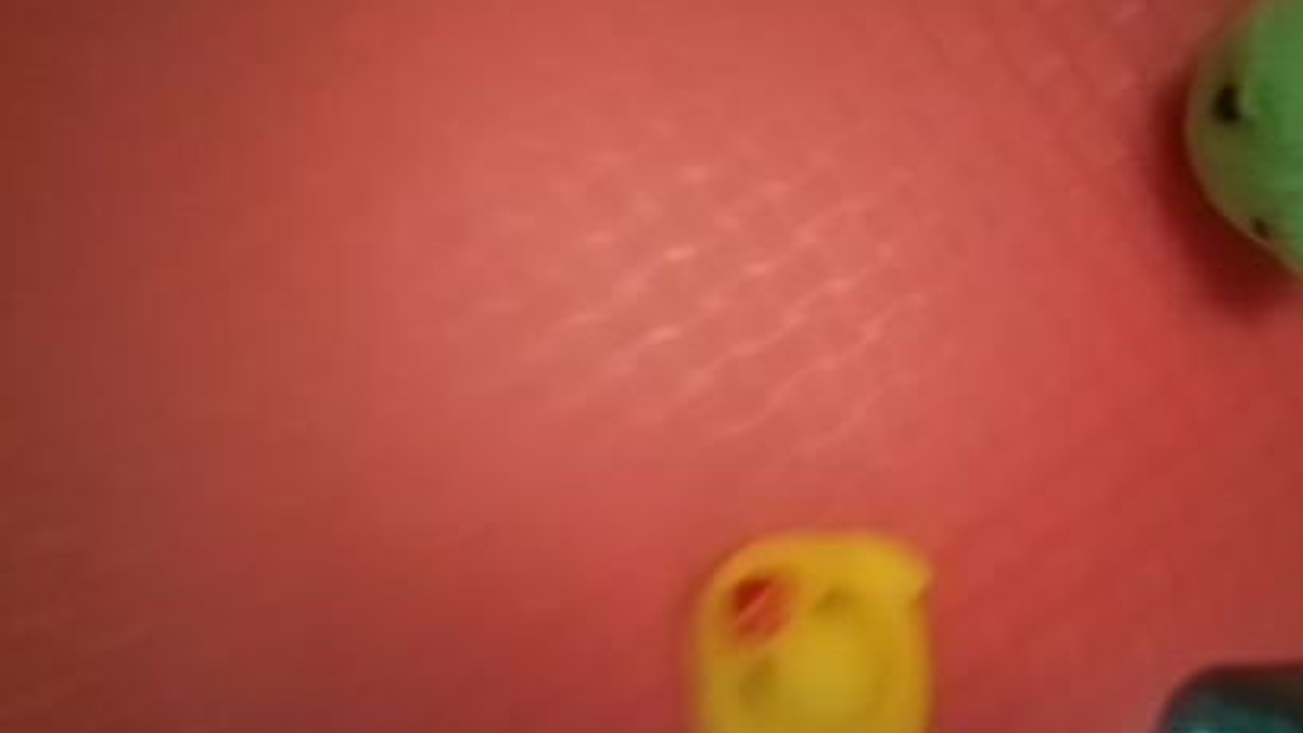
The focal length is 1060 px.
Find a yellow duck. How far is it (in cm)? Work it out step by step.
Location: (810, 661)
Edges: (686, 665), (928, 657)
Apparent span = √((928 − 686)² + (665 − 657)²) = 242 px
Real span ≈ 3.4 cm
Distance = focal length × real span ÷ apparent span = 1060 × 3.4 ÷ 242 = 14.9 cm
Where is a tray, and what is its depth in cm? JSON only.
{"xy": [438, 256], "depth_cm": 14.1}
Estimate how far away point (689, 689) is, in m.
0.144
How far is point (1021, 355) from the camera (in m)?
0.152
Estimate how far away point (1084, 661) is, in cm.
15.2
